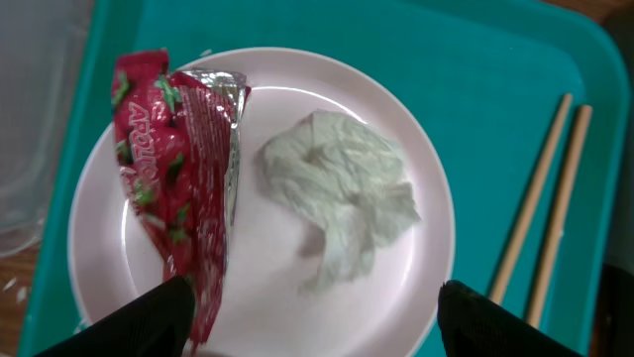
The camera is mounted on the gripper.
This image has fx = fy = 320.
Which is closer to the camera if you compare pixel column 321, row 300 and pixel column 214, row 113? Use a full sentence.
Of pixel column 321, row 300 and pixel column 214, row 113, the lower depth value goes to pixel column 214, row 113.

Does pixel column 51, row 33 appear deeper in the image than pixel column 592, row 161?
Nope

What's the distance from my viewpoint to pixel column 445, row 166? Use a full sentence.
Relative to the camera, pixel column 445, row 166 sits at a depth of 7.7 inches.

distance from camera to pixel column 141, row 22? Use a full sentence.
The estimated depth of pixel column 141, row 22 from the camera is 6.8 inches.

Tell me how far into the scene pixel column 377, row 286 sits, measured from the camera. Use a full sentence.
By my estimate, pixel column 377, row 286 is 7.3 inches from the camera.

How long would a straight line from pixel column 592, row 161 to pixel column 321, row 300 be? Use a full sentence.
A string stretched from pixel column 592, row 161 to pixel column 321, row 300 would measure 7.5 inches.

